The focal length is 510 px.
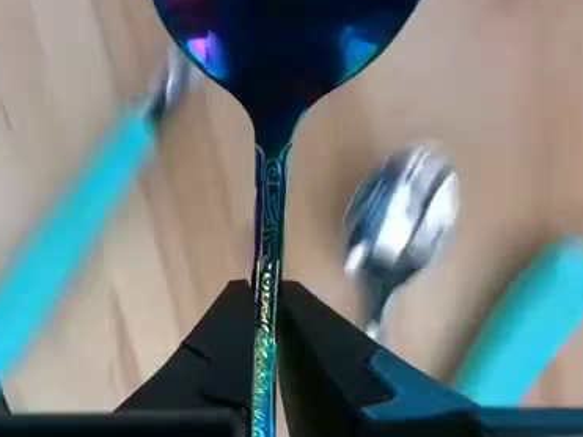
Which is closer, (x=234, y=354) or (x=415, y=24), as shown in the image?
(x=234, y=354)

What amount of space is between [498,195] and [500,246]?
15mm

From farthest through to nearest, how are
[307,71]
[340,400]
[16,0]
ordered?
[16,0]
[307,71]
[340,400]

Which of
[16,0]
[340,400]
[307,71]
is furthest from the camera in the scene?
[16,0]

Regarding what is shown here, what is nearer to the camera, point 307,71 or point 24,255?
point 307,71

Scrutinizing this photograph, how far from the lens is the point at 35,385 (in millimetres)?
165

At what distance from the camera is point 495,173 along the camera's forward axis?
148 millimetres

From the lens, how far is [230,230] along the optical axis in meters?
0.152

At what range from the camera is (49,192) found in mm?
148

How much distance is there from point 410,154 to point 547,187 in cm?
3.8

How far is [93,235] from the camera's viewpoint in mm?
144

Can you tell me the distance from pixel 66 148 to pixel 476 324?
0.434ft

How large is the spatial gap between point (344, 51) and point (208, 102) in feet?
0.192

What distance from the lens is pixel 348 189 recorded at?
149 millimetres

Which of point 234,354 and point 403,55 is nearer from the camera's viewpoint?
point 234,354

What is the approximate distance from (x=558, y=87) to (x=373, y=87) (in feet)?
0.155

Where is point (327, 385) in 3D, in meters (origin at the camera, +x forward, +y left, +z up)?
(0.070, -0.005, -0.023)

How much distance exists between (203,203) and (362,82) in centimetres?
5.6

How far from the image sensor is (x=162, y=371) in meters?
0.066

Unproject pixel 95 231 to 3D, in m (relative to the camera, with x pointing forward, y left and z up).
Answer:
(0.143, 0.057, -0.004)

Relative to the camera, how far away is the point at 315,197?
0.491 ft

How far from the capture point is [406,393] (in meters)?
0.064

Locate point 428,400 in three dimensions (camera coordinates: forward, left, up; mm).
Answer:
(63, -16, -22)
